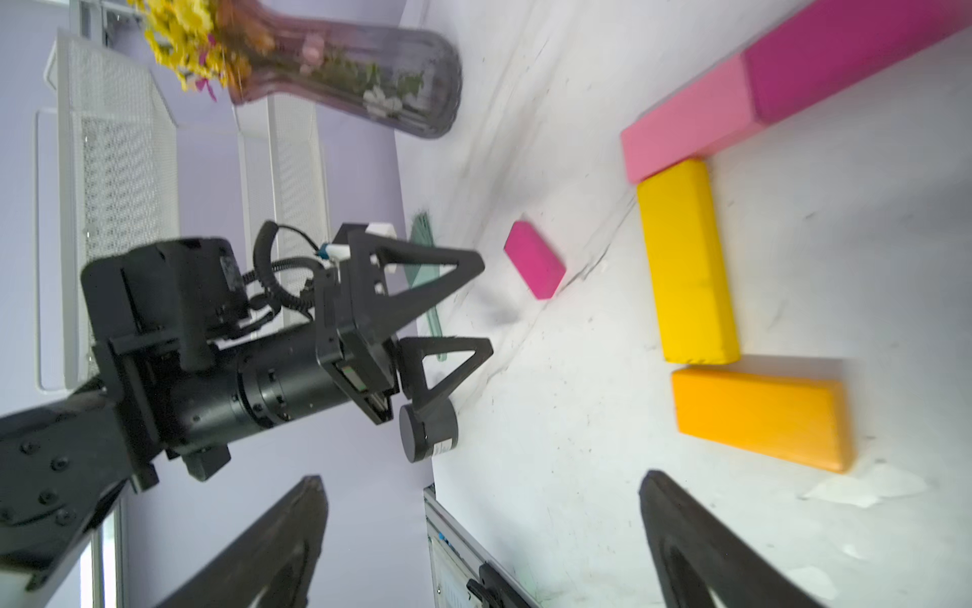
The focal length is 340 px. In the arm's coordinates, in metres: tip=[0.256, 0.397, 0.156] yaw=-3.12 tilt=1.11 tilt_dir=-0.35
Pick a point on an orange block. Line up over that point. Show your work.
Orange block: at (763, 416)
Where the gripper would land: (727, 403)
Error right in the picture ≈ 0.013 m
Error up in the picture ≈ -0.001 m
Picture right, in the arm's axes = (cos(yaw), sin(yaw)) = (cos(-3.12), sin(-3.12)) = (-1.000, -0.022)
Picture up, in the arm's axes = (-sin(yaw), cos(yaw)) = (0.022, -1.000)
Move = error right · picture right + error up · picture up = 0.013 · (-1.000, -0.022) + (-0.001) · (0.022, -1.000) = (-0.013, 0.001) m
New position = tip + move = (0.256, 0.397) + (-0.013, 0.001) = (0.243, 0.398) m
Distance to move = √((-0.013)² + 0.001²) = 0.013 m
Lined up already (within 0.02 m)? 0.013 < 0.02, so yes
